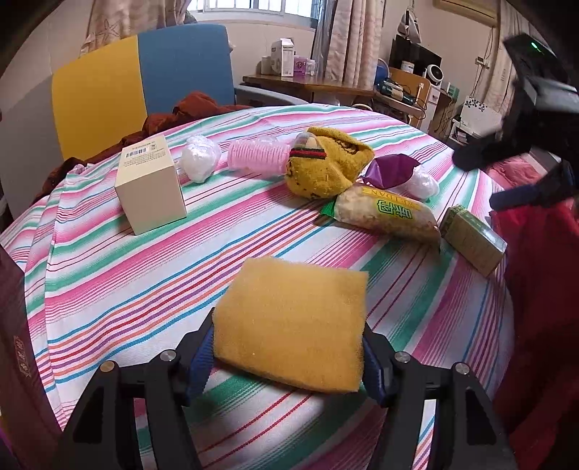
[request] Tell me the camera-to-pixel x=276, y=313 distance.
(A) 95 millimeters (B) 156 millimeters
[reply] A
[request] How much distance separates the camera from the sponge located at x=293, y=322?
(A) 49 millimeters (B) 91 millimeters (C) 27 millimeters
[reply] B
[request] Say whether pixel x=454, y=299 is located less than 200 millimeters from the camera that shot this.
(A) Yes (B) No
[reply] A
